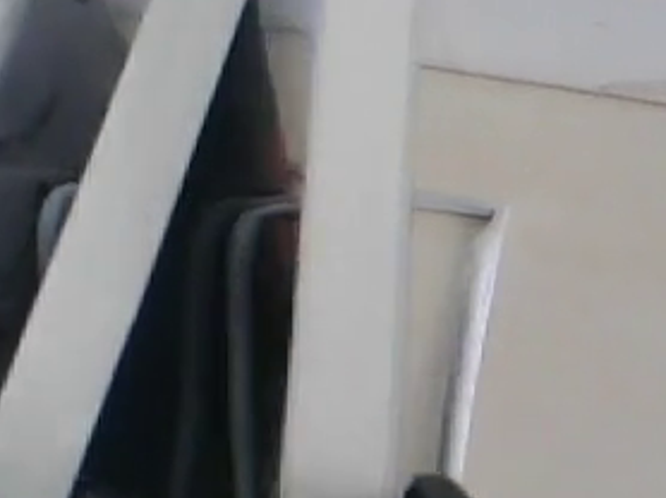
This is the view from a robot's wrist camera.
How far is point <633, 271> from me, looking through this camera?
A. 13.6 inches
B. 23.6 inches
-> A
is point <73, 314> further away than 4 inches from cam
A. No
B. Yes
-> B
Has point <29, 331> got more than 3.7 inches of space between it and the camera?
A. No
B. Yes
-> B
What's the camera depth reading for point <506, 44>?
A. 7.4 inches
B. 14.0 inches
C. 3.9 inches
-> B
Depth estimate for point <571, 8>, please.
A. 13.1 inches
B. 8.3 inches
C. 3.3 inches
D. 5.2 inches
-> A
